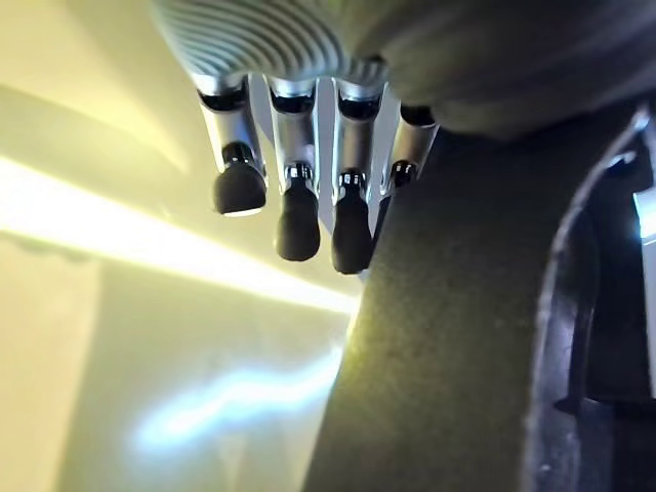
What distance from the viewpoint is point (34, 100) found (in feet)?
0.41

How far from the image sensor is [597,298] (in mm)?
79

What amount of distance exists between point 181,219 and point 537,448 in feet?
0.64

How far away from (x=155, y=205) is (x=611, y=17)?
0.616 ft

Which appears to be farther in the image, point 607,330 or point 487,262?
point 607,330

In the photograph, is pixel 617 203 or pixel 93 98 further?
pixel 93 98

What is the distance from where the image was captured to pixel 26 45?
124 mm

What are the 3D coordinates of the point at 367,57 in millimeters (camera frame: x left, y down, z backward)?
(-6, -37, -57)

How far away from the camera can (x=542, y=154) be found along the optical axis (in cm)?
5.4

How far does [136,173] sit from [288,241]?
102 mm

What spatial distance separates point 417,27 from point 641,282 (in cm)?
8.1

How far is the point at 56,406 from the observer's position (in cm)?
12.6

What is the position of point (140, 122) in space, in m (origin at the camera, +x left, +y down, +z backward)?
(0.102, -0.076, -0.167)

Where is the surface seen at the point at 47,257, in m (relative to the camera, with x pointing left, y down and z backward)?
(0.116, -0.003, -0.128)

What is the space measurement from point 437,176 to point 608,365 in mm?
67

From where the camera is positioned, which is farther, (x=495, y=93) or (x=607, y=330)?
(x=607, y=330)

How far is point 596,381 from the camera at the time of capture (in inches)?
3.18

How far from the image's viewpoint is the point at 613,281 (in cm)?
7.6

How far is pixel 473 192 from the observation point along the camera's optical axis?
5.9 centimetres

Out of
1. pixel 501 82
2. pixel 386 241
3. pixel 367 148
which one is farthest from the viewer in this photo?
pixel 367 148

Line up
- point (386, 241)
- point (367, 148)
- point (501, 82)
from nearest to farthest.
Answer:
point (501, 82) → point (386, 241) → point (367, 148)

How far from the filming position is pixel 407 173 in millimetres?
117

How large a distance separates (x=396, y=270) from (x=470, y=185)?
0.02 m
